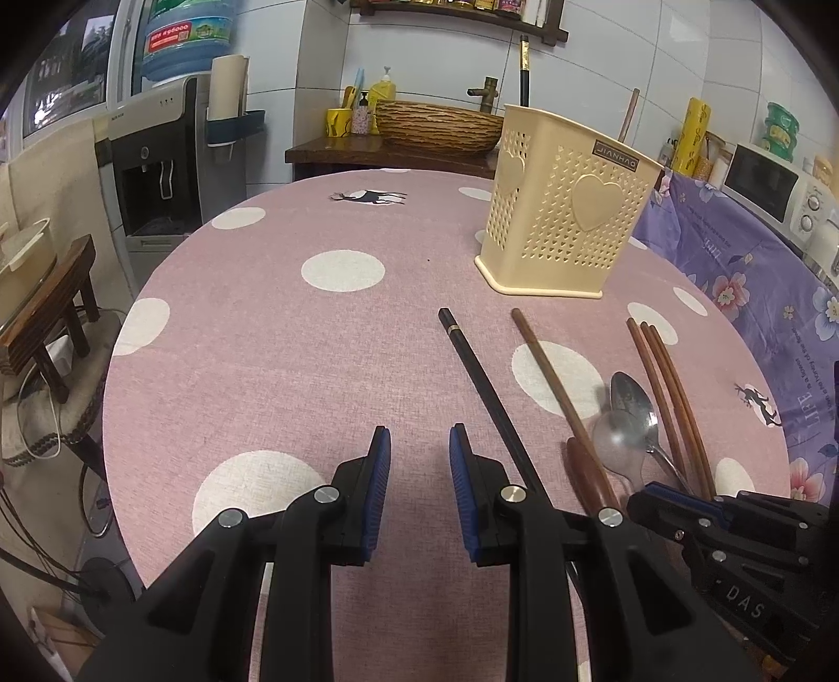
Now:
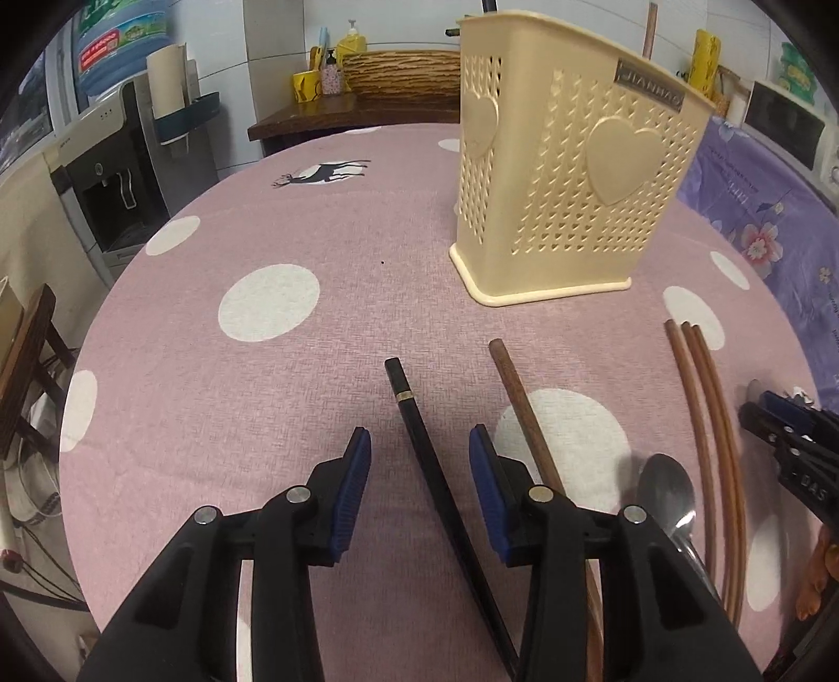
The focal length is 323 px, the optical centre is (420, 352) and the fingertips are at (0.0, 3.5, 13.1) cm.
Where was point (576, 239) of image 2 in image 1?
[563, 253]
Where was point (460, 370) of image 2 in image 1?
[487, 323]
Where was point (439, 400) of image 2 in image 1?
[475, 337]
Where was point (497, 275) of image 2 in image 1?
[511, 272]
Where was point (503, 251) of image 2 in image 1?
[517, 255]
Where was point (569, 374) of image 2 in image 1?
[558, 336]
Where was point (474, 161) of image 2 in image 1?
[503, 196]
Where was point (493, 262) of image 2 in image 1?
[509, 262]
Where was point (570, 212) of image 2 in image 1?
[560, 234]
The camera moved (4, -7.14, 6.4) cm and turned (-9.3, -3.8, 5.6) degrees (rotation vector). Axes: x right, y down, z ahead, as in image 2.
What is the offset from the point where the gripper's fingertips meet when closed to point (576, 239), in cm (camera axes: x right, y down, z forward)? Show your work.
In image 1: (563, 253)
Lens distortion: too large to triangulate
Depth: about 15.4 cm
Right of the camera: about 8.5 cm
Down from the camera: about -6.2 cm
From the fingertips = (right, down, depth) - fingertips = (8.5, -6.2, 15.4) - (0.0, 3.5, 13.1) = (8.5, -9.7, 2.3) cm
Between the fingers? no
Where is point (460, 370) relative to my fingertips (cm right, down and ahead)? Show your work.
In image 1: (487, 323)
Lens distortion: small
Corrected for the turn = (487, 323) rotated by (9.3, 3.8, -5.6) degrees = (506, 260)
Disparity in y = 260 - 370 = -110 px
Pixels from centre = 260 - 352 = -92 px
Depth = (focal length * move down - pixels from centre * move ahead) / disparity = (323 * (-7.14) - (-92) * 6.4) / (-110) = (-2306.22 - (-588.8)) / (-110) = -1717.42 / (-110) = 15.6 cm
Right of the camera = (x - centre x) * depth / focal length = (460 - 420) * 15.6 / 323 = 1.9 cm
Down from the camera = (y - centre y) * depth / focal length = (370 - 352) * 15.6 / 323 = 0.9 cm
From the fingertips = (right, down, depth) - fingertips = (1.9, 0.9, 15.6) - (0.0, 3.5, 13.1) = (1.9, -2.6, 2.5) cm
Between the fingers? no
